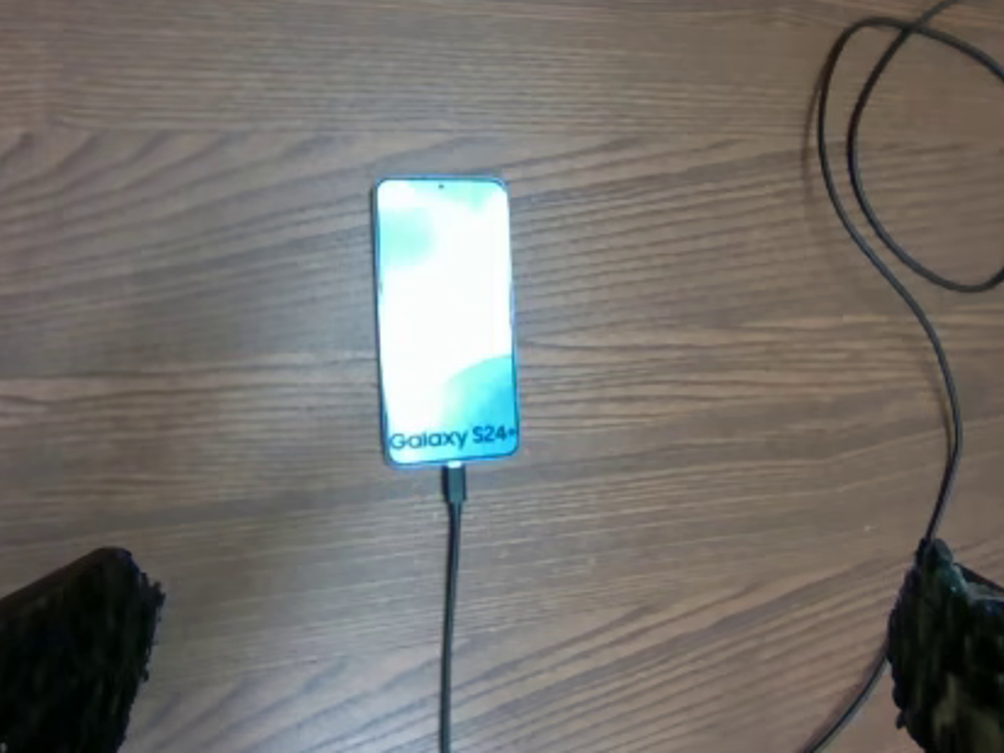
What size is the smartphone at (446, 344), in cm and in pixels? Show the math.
Actual size ≈ 15.8 cm
Opposite edges: (439, 179), (452, 461)
Size in pixels = √((452 - 439)² + (461 - 179)²) = 282 px
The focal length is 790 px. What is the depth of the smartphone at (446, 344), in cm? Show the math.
Distance from the camera = focal length × actual size / size in pixels = 790 × 15.8 / 282 = 44.3 cm
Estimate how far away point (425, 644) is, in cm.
43.4
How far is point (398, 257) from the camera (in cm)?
43.9
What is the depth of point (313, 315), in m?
0.43
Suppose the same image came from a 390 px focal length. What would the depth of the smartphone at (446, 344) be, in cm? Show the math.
Distance from the camera = focal length × actual size / size in pixels = 390 × 15.8 / 282 = 21.9 cm
